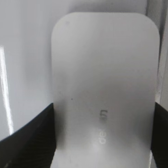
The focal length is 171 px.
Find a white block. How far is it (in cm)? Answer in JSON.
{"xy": [104, 91], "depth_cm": 9.7}
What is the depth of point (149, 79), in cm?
9.7
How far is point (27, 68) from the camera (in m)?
0.144
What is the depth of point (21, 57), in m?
0.143
